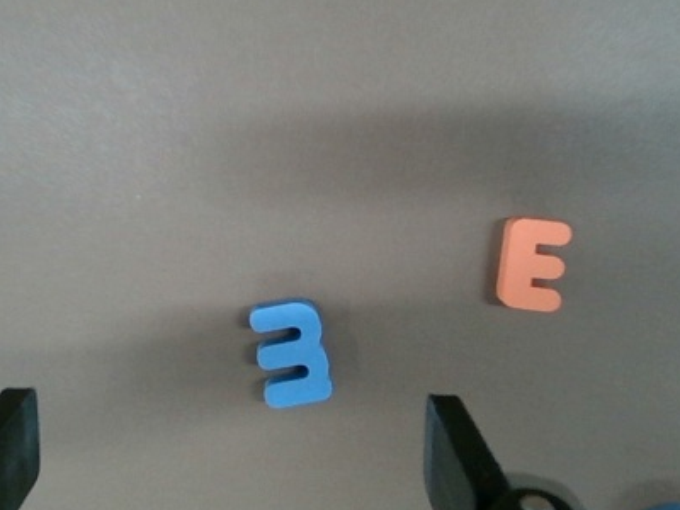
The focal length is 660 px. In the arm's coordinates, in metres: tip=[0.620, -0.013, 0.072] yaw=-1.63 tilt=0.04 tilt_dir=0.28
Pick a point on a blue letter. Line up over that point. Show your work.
Blue letter: at (300, 349)
Where the gripper would land: (249, 339)
Offset right in the image ≈ 0.018 m
Offset up in the image ≈ -0.002 m
Image right, in the arm's axes = (cos(yaw), sin(yaw)) = (cos(-1.63), sin(-1.63)) = (-0.059, -0.998)
Image up, in the arm's axes = (-sin(yaw), cos(yaw)) = (0.998, -0.059)
Move = offset right × image right + offset up × image up = 0.018 × (-0.059, -0.998) + (-0.002) × (0.998, -0.059) = (-0.003, -0.018) m
Target = tip + move = (0.620, -0.013) + (-0.003, -0.018) = (0.617, -0.031) m
Distance to move = √((-0.003)² + (-0.018)²) = 0.018 m
Lined up before the move (within 0.02 m)? 0.018 < 0.02, so yes
